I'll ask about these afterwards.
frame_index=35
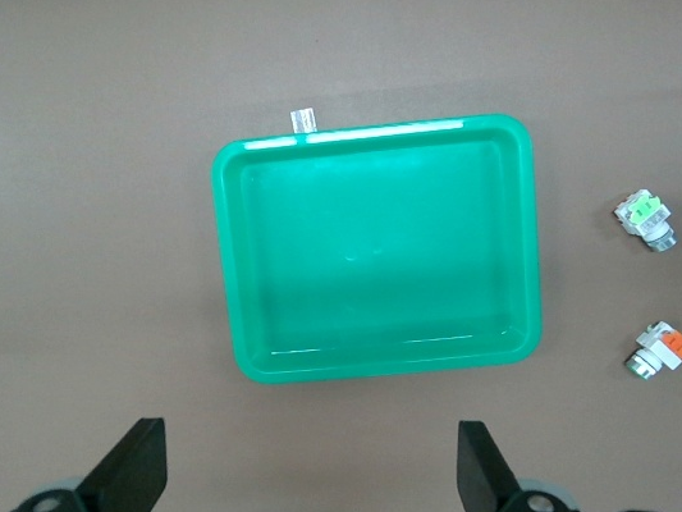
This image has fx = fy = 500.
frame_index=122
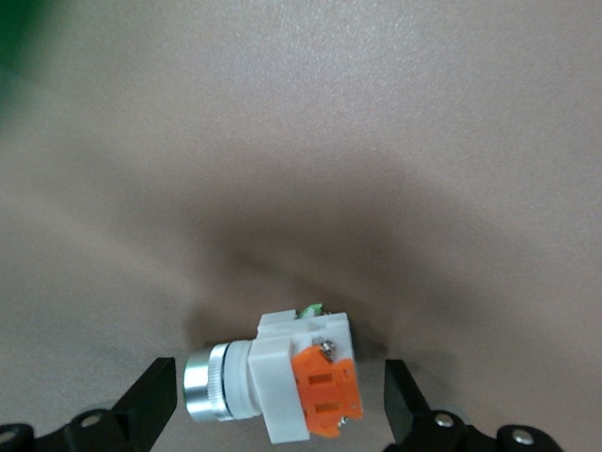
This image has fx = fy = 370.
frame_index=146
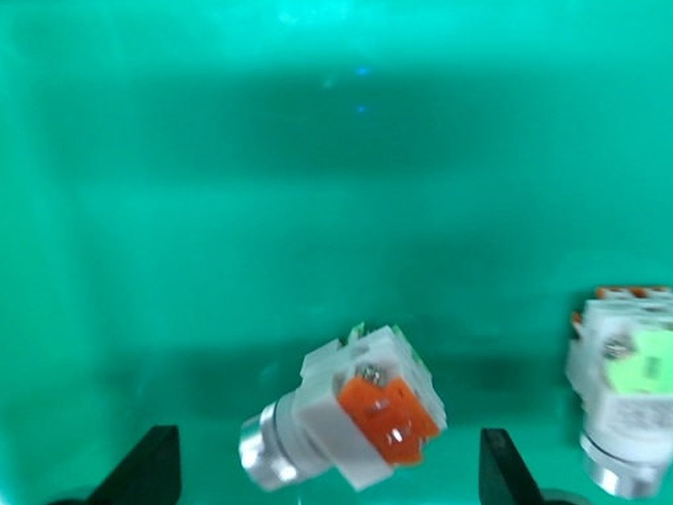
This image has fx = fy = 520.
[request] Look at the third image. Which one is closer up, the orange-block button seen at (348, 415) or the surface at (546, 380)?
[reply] the orange-block button seen at (348, 415)
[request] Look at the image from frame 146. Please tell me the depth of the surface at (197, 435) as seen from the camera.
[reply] 196mm
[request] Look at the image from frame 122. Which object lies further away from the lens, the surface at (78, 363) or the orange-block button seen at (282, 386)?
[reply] the surface at (78, 363)
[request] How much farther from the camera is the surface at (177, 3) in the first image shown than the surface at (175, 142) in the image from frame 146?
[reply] 363mm
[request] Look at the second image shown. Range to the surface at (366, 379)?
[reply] 154mm
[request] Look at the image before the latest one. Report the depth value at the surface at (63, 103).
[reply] 126mm
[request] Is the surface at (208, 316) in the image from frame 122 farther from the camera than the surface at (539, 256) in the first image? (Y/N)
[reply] N
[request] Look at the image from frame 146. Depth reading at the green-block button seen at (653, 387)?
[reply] 143mm
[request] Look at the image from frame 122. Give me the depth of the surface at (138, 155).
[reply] 131mm
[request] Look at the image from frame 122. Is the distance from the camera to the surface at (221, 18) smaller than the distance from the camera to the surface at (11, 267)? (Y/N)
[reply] Y
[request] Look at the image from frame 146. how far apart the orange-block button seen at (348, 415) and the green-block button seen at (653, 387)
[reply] 88mm
